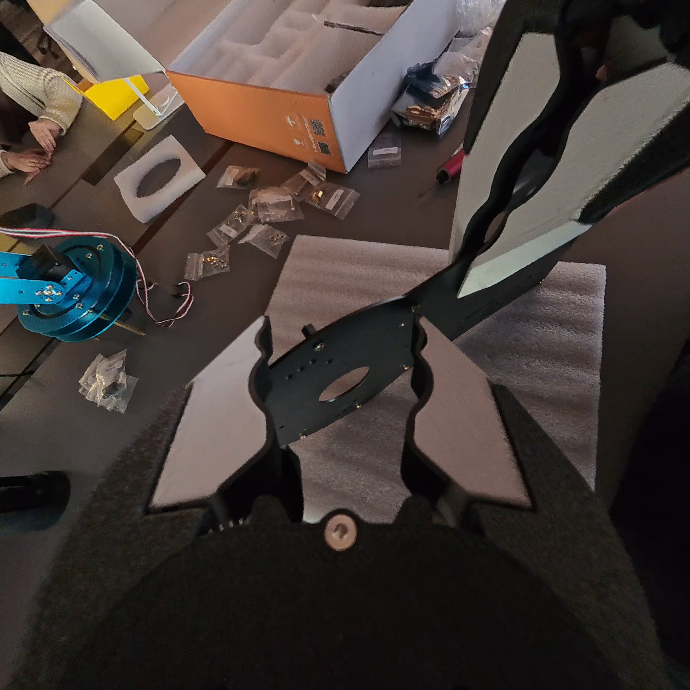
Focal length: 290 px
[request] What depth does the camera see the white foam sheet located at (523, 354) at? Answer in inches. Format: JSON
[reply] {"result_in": 9.7}
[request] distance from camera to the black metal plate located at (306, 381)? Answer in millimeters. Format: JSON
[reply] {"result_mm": 151}
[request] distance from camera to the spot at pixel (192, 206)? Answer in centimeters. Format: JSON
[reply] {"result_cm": 41.9}
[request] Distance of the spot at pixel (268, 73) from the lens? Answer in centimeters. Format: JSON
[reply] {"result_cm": 36.6}
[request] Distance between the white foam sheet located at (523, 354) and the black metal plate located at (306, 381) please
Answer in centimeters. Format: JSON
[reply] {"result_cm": 19.7}
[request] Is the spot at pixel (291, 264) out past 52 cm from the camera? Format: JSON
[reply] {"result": false}
